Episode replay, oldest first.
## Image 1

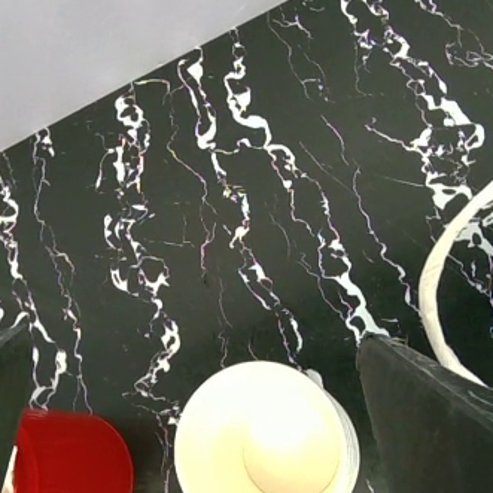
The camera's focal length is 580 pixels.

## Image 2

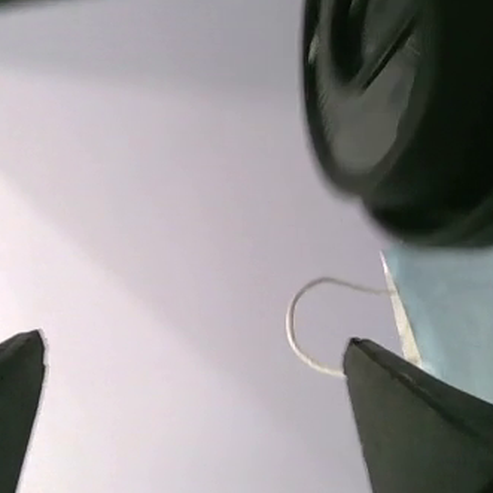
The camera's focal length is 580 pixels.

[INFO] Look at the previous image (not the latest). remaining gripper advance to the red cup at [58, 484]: 2.1 inches
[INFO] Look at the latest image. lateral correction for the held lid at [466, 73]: right
